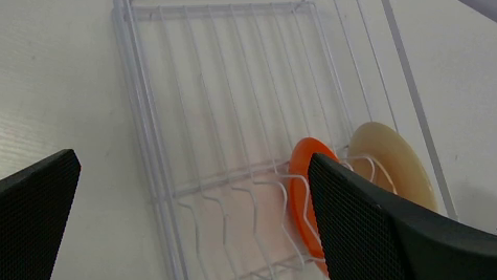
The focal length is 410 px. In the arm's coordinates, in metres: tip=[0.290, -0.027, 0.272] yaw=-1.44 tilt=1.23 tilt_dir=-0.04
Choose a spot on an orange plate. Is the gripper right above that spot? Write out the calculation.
Orange plate: at (297, 168)
Where the gripper would land: (81, 206)
Gap right in the picture ≈ 0.192 m
Gap up in the picture ≈ 0.040 m
Picture right, in the arm's axes = (cos(yaw), sin(yaw)) = (cos(-1.44), sin(-1.44)) = (0.130, -0.991)
Picture up, in the arm's axes = (-sin(yaw), cos(yaw)) = (0.991, 0.130)
Move = gap right * picture right + gap up * picture up = 0.192 * (0.130, -0.991) + 0.040 * (0.991, 0.130) = (0.065, -0.185) m
New position = tip + move = (0.290, -0.027) + (0.065, -0.185) = (0.355, -0.212) m
Length of the move = sqrt(0.065^2 + (-0.185)^2) = 0.196 m
Lined up (within 0.02 m)? 0.196 >= 0.02, so no
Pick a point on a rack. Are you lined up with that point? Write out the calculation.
Rack: at (257, 49)
Where the gripper would land: (81, 206)
Gap right in the picture ≈ 0.187 m
Gap up in the picture ≈ 0.192 m
Picture right, in the arm's axes = (cos(yaw), sin(yaw)) = (cos(-1.44), sin(-1.44)) = (0.130, -0.991)
Picture up, in the arm's axes = (-sin(yaw), cos(yaw)) = (0.991, 0.130)
Move = gap right * picture right + gap up * picture up = 0.187 * (0.130, -0.991) + 0.192 * (0.991, 0.130) = (0.215, -0.160) m
New position = tip + move = (0.290, -0.027) + (0.215, -0.160) = (0.505, -0.187) m
Length of the move = sqrt(0.215^2 + (-0.160)^2) = 0.268 m
Lined up (within 0.02 m)? 0.268 >= 0.02, so no
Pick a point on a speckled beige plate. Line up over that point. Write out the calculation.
Speckled beige plate: at (374, 140)
Where the gripper would land: (81, 206)
Gap right in the picture ≈ 0.276 m
Gap up in the picture ≈ 0.074 m
Picture right, in the arm's axes = (cos(yaw), sin(yaw)) = (cos(-1.44), sin(-1.44)) = (0.130, -0.991)
Picture up, in the arm's axes = (-sin(yaw), cos(yaw)) = (0.991, 0.130)
Move = gap right * picture right + gap up * picture up = 0.276 * (0.130, -0.991) + 0.074 * (0.991, 0.130) = (0.109, -0.264) m
New position = tip + move = (0.290, -0.027) + (0.109, -0.264) = (0.399, -0.291) m
Length of the move = sqrt(0.109^2 + (-0.264)^2) = 0.286 m
Lined up before moving (within 0.02 m)? 0.286 >= 0.02, so no
